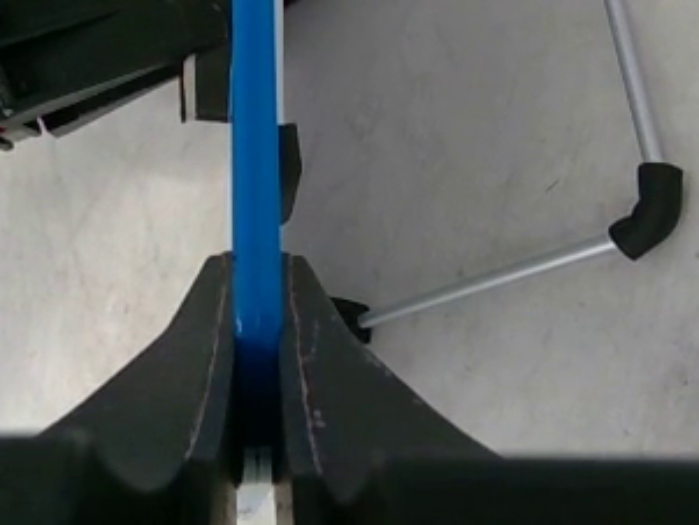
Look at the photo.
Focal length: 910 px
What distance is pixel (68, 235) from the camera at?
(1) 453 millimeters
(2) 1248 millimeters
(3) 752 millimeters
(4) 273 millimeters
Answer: (1)
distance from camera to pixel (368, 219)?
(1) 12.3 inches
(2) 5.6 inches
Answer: (1)
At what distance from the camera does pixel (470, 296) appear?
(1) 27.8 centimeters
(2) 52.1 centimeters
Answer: (1)
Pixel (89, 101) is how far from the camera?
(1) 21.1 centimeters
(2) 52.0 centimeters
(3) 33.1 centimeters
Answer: (3)
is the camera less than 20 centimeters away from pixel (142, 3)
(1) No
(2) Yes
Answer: (1)
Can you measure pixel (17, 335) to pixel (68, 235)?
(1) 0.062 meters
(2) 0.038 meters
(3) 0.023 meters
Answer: (1)
